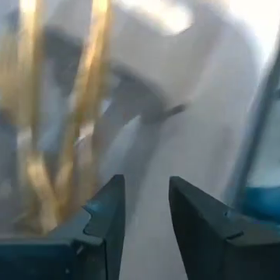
Aligning with the grey tray at (201, 102). Lateral correction? Vertical correction?

5.4 cm to the right and 1.5 cm up to line up with the grey tray at (201, 102).

Estimate how far from the lens the grey tray at (201, 102) is.

Approximately 21.3 cm.

